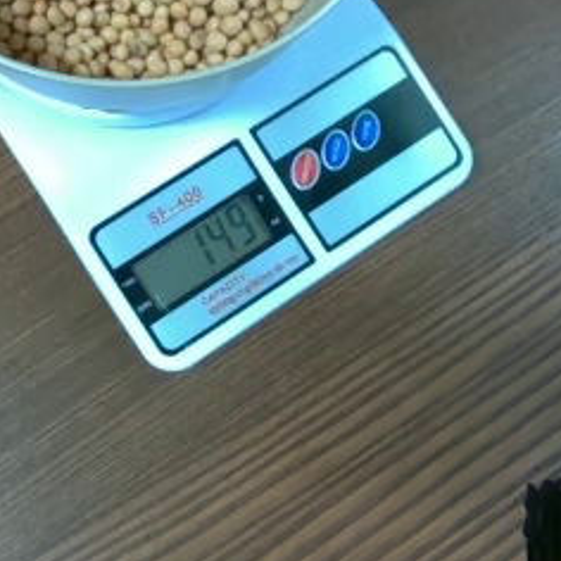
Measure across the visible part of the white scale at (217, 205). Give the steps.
Actual size ≈ 15.0 cm
Edge pixels: (56, 216), (378, 9)
Apparent size = √((378 - 56)² + (216 - 9)²) = 383 px
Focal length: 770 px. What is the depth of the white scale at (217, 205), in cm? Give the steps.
Distance = focal length × actual size / apparent size = 770 × 15.0 / 383 = 30.2 cm
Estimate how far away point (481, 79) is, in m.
0.328
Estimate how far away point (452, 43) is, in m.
0.330
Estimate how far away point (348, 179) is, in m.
0.297
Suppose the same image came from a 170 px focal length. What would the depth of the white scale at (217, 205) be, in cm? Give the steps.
Distance = focal length × actual size / apparent size = 170 × 15.0 / 383 = 6.7 cm
